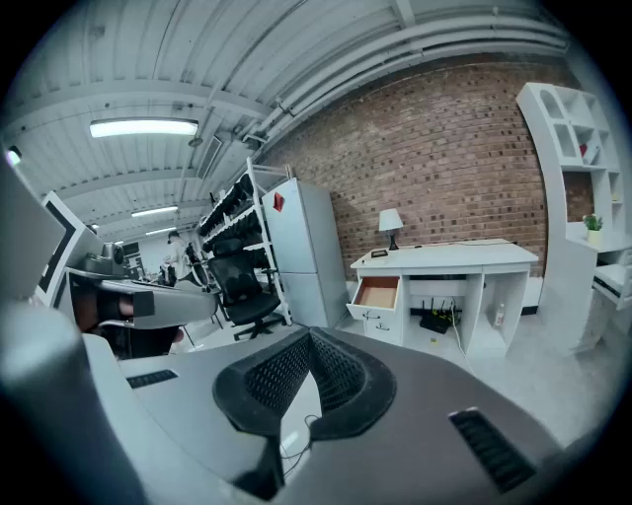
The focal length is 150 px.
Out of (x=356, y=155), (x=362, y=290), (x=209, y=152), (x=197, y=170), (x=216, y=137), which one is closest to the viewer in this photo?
(x=362, y=290)

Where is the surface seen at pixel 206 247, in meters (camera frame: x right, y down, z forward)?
(-2.404, -0.125, 2.932)

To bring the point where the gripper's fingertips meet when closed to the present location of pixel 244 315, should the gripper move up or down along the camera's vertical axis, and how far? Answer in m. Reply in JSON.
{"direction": "down", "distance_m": 0.522}

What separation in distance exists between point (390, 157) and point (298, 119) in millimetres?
1323

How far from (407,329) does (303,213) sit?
1397 millimetres

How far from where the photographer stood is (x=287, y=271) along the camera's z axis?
5.030 feet

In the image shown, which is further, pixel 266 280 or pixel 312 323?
pixel 266 280

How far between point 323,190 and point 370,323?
1.361 metres

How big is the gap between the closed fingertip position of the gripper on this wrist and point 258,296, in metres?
1.724

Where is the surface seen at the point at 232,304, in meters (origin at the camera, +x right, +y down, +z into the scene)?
(-0.915, 0.583, 1.508)

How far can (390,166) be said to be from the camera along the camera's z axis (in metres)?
1.216

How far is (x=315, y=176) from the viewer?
173.7cm

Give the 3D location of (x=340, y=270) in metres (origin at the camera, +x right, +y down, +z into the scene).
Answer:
(0.299, 0.207, 1.673)

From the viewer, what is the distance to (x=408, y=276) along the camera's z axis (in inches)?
45.78

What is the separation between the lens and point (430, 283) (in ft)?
3.740

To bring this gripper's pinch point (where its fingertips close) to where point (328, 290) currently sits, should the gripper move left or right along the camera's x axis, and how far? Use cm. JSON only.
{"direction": "right", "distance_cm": 15.1}

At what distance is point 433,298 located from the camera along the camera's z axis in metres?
1.180

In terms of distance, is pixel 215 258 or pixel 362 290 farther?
pixel 215 258

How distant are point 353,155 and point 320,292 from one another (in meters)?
1.456

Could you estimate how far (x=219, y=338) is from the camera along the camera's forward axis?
61.57 inches

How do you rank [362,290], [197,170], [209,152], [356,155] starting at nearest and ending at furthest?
[362,290]
[356,155]
[209,152]
[197,170]

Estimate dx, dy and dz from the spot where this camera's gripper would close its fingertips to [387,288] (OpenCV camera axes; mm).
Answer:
(570, 222, 950)

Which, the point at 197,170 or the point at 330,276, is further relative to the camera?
the point at 197,170

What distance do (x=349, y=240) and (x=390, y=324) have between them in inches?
39.14

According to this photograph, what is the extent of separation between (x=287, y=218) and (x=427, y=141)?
146.8 cm

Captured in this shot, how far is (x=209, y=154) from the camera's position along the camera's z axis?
1.816 m

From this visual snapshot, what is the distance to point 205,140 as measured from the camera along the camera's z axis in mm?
1716
